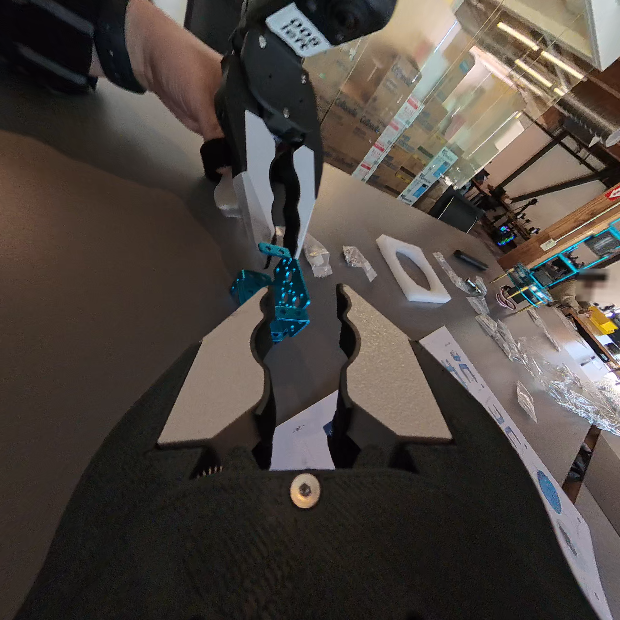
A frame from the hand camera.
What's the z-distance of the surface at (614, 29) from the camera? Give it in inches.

approximately 99.3 in

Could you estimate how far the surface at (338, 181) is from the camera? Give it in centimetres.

approximately 47.5 cm

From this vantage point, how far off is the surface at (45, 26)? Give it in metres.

approximately 0.187 m

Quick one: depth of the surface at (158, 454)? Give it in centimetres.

approximately 6.0 cm

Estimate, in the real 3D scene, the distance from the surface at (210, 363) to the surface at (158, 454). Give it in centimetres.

approximately 2.9 cm

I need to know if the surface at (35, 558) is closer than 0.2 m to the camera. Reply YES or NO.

YES

